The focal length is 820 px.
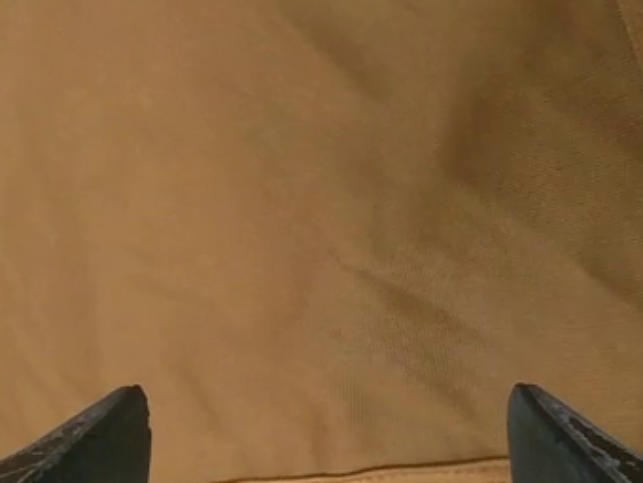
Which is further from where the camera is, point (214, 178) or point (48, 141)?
point (48, 141)

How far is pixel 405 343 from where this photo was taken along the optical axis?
202mm

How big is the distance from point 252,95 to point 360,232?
41 mm

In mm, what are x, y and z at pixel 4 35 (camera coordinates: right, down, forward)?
(-88, -57, 233)

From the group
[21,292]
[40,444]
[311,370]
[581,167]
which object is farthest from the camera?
[21,292]

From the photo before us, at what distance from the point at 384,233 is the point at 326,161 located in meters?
0.022

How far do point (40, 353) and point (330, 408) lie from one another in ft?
0.401

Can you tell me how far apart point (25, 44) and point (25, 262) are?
0.077 metres

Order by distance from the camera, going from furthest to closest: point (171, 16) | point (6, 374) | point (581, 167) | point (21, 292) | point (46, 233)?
1. point (6, 374)
2. point (21, 292)
3. point (46, 233)
4. point (171, 16)
5. point (581, 167)

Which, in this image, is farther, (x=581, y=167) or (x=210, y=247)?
(x=210, y=247)

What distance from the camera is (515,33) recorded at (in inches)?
6.14

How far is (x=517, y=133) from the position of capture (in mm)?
163

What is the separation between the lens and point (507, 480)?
200 mm

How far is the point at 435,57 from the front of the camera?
0.167 meters

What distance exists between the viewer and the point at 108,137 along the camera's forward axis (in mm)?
228

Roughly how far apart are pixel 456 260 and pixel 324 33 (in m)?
0.057

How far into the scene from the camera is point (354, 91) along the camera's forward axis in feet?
0.591

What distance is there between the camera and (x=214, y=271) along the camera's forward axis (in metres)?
0.227

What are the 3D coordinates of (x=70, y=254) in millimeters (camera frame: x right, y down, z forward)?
(-78, 4, 258)

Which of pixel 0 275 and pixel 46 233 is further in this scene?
pixel 0 275

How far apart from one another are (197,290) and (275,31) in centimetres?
8.2

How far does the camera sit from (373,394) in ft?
0.703

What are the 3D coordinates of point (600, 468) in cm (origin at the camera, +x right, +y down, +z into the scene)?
(3.5, 2.8, 9.9)
